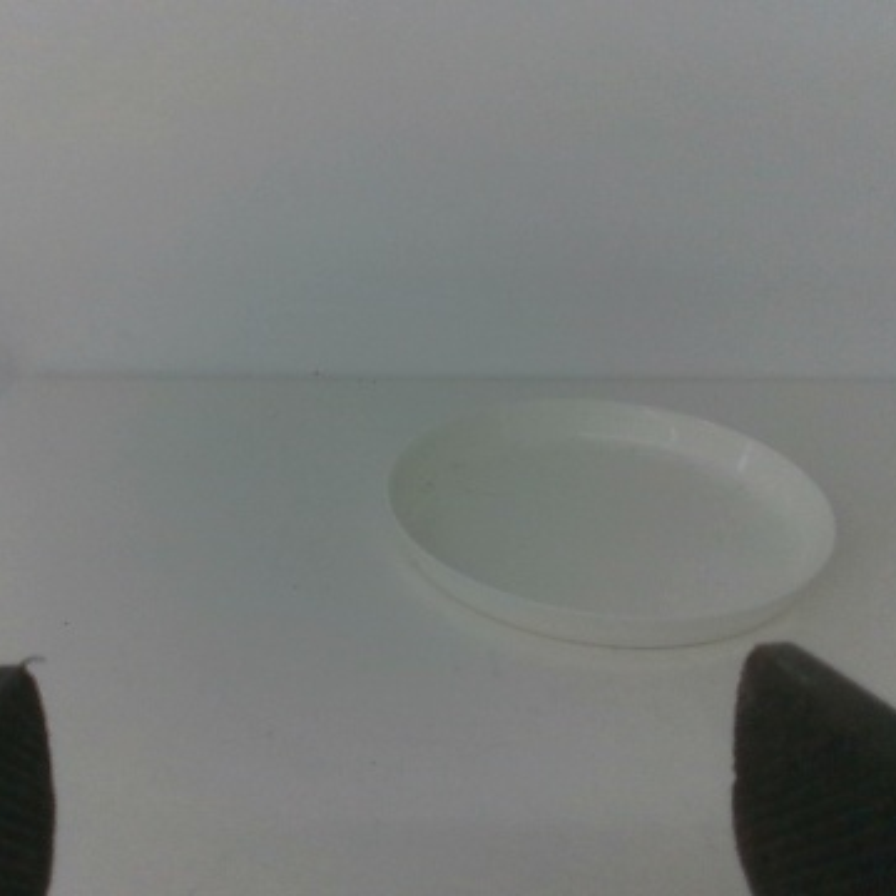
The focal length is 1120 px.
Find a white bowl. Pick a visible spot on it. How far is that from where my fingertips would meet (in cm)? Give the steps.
Where the fingertips would meet: pixel (403, 724), depth ≈ 11.9 cm
White bowl: pixel (611, 518), depth ≈ 49.0 cm
Forward = object depth - fingertip depth = 49.0 - 11.9 = 37.1 cm
Right of the fingertips ≈ 10.2 cm
Down from the fingertips ≈ 0.0 cm
Straight-line distance = √(forward² + right² + down²) = √(37.1² + 10.2² + 0.0²) = 38.5 cm
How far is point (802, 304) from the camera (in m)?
0.62
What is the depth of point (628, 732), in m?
0.37
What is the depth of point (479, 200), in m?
0.59
